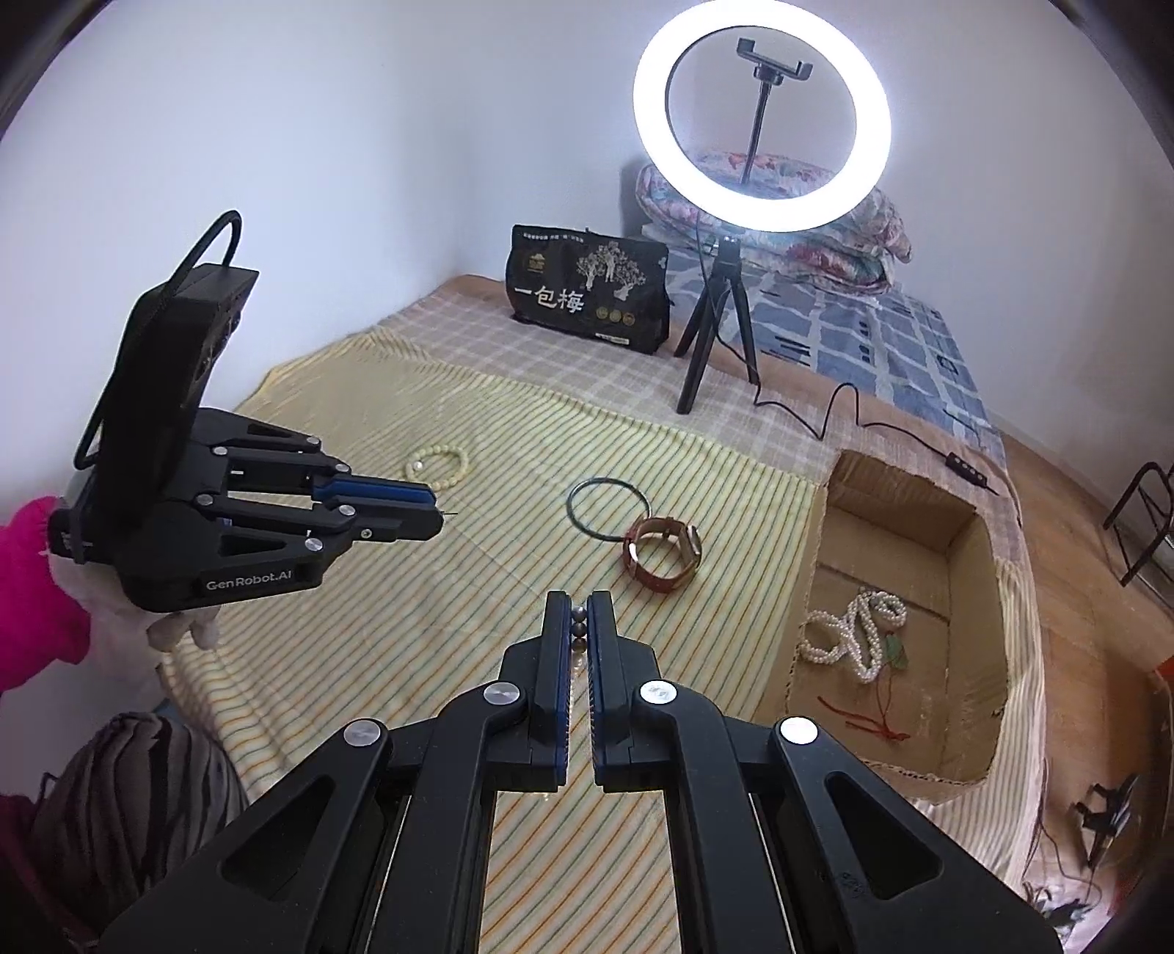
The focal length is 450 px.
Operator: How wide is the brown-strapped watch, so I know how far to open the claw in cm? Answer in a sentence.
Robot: The brown-strapped watch is approximately 5.8 cm in width.
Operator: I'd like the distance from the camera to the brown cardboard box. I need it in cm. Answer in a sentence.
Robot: The distance between the lens and the brown cardboard box is 34.7 cm.
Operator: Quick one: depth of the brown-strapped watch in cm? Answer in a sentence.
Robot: The depth of the brown-strapped watch is 34.2 cm.
